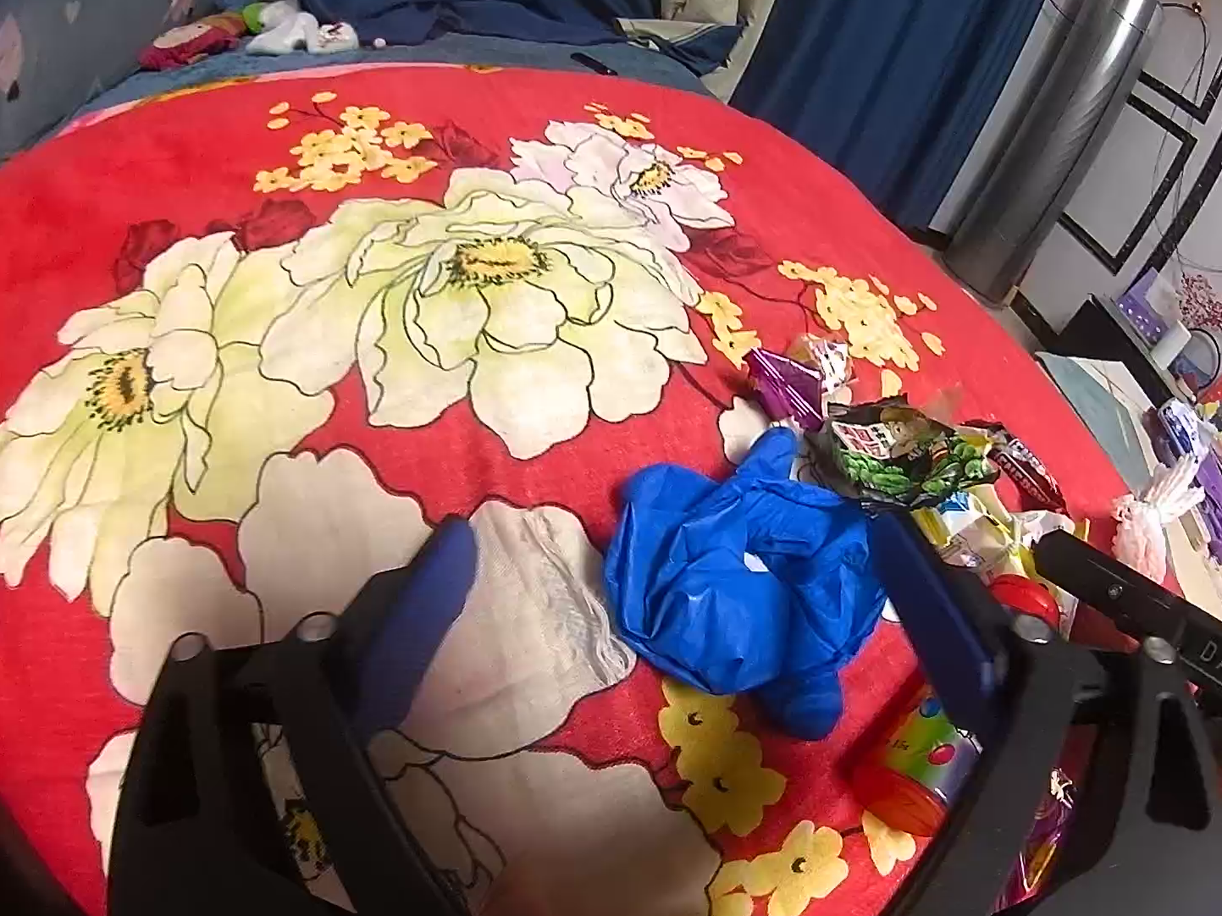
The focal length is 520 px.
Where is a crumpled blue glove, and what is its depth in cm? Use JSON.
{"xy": [736, 590], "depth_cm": 10.9}
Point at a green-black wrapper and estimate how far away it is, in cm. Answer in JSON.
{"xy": [905, 458], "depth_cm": 15.3}
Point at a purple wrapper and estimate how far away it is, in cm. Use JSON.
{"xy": [784, 383], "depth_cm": 17.6}
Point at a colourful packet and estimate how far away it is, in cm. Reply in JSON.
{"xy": [923, 759], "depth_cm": 9.1}
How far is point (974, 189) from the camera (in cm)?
205.3
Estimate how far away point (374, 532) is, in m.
0.108
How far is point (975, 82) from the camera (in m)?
1.551
